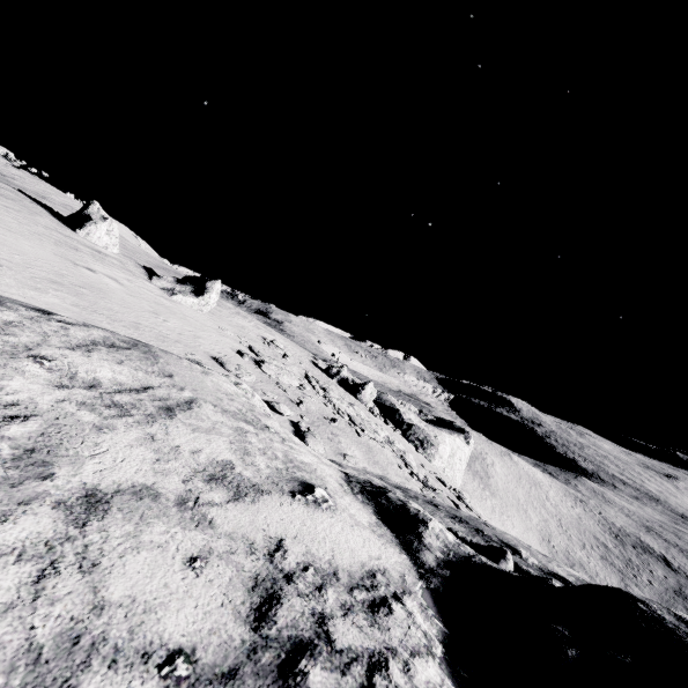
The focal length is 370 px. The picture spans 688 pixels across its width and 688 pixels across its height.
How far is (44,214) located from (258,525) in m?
23.4

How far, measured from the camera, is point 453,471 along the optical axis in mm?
51556

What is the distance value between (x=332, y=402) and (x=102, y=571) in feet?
74.9

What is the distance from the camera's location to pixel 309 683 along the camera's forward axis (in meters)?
3.67

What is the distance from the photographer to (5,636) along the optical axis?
301 centimetres

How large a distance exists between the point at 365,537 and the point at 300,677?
307 centimetres

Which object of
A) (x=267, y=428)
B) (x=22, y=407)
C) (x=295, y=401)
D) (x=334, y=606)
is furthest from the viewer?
(x=295, y=401)

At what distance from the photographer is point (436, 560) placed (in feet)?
23.0

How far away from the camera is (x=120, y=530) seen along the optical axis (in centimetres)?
436

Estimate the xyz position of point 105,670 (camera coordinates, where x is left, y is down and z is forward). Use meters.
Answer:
(1.98, 2.72, 3.15)

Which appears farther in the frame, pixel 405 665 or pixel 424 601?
pixel 424 601

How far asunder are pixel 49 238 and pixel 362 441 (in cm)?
1878

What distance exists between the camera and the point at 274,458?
7818 mm

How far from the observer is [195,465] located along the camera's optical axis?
6.21m

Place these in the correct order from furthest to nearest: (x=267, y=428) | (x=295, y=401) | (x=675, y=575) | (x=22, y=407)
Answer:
1. (x=675, y=575)
2. (x=295, y=401)
3. (x=267, y=428)
4. (x=22, y=407)

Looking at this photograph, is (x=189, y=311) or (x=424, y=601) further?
(x=189, y=311)

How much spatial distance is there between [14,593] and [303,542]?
331cm

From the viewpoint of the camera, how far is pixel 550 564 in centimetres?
1265

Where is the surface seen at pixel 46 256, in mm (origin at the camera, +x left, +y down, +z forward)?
(11454, -3371, 14332)

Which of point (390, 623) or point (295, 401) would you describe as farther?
point (295, 401)

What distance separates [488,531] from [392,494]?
22.1 ft

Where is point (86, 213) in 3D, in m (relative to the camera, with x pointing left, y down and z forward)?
(15.30, -7.73, 22.00)

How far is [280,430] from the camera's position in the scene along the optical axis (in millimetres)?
9870
